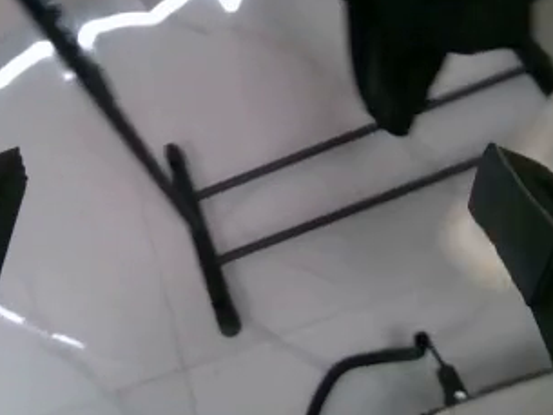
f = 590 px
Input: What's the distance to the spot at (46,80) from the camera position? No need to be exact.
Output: 132 cm
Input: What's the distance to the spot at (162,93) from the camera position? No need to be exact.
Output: 128 cm
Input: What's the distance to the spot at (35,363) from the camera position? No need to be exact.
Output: 107 cm
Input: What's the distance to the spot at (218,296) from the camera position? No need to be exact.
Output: 106 cm
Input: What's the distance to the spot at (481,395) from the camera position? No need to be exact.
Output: 74 cm
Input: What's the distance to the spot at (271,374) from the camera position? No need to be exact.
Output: 102 cm
